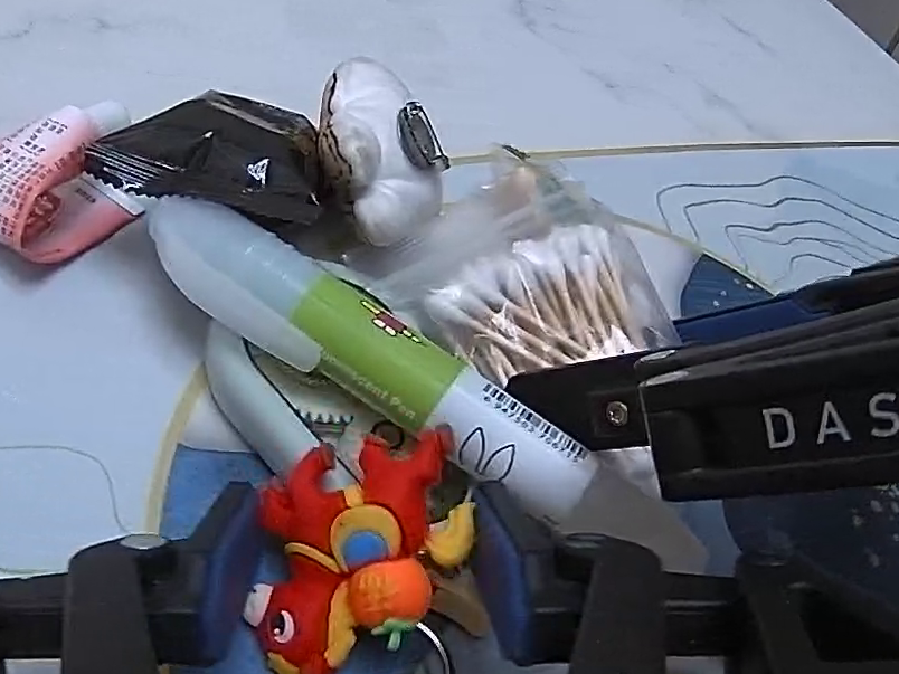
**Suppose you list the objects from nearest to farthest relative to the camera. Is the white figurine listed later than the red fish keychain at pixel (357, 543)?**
Yes

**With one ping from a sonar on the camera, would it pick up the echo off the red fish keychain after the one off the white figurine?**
No

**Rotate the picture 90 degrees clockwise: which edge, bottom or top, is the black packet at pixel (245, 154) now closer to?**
Top

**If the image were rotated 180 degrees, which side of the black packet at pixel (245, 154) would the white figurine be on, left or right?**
Left

